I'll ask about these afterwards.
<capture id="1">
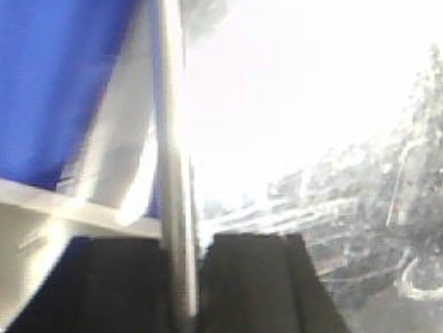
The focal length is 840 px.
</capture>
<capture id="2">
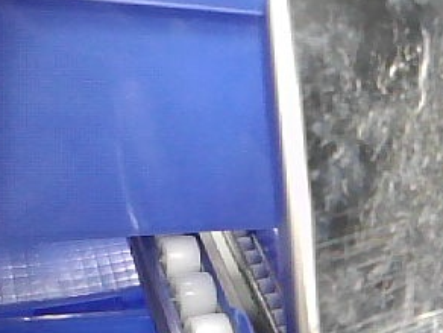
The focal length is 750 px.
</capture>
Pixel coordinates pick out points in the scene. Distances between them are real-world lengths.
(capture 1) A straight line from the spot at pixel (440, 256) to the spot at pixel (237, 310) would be 0.105 m long.
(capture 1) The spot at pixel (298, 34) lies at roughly 0.186 m from the camera.
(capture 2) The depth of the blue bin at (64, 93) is 0.394 m.
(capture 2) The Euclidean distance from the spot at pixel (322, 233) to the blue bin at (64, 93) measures 0.263 m.
